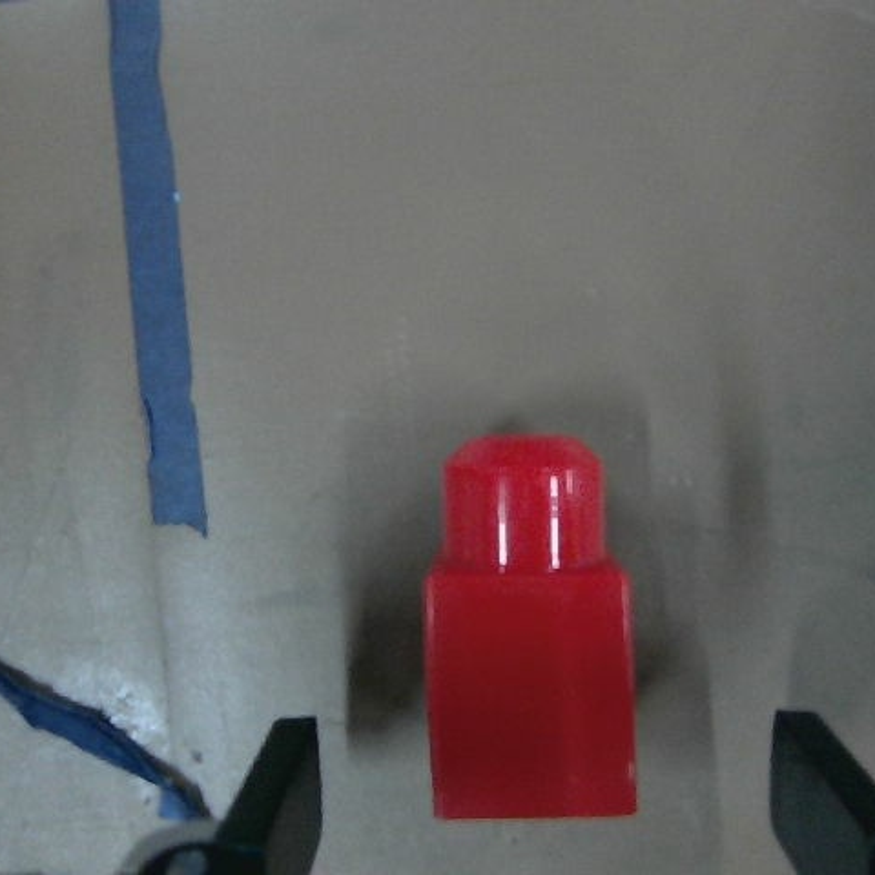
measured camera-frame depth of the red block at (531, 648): 127 mm.
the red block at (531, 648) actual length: 58 mm.
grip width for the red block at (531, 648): 30 mm.
